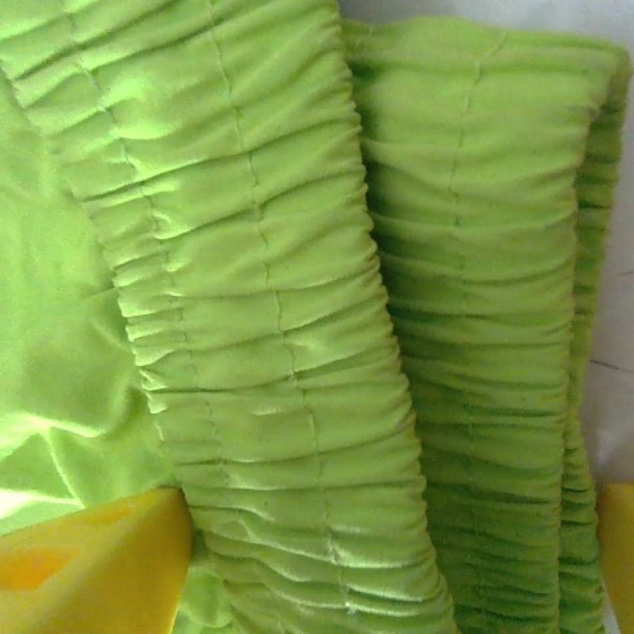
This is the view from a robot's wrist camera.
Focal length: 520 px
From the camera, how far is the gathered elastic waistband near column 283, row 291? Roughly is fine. 7 centimeters
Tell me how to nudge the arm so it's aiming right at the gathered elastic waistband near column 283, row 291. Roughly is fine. left 1 centimeter / up 5 centimeters
